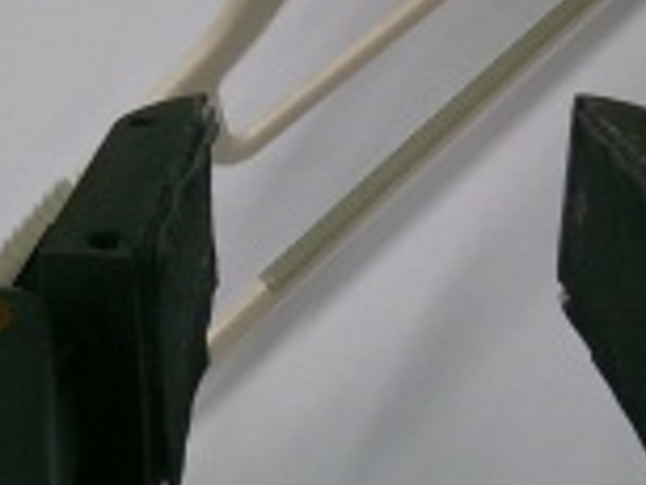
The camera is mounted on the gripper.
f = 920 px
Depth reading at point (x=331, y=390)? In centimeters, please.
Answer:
Somewhere near 21.9 centimetres.
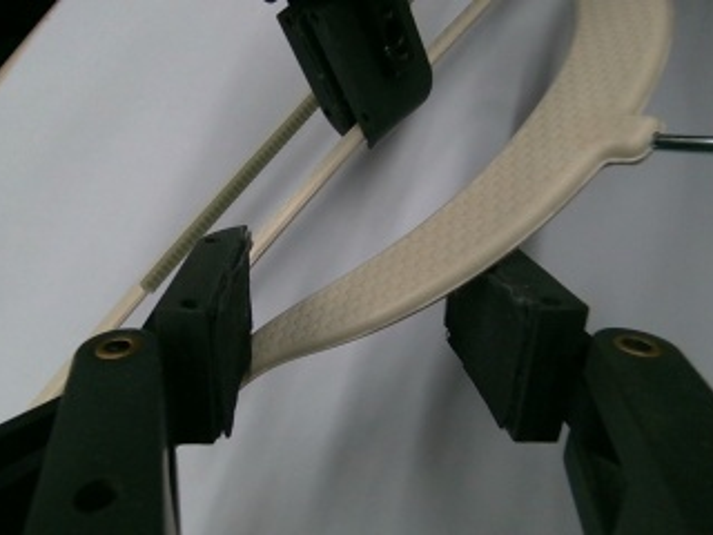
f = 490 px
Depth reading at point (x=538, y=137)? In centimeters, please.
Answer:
Somewhere near 7.8 centimetres.
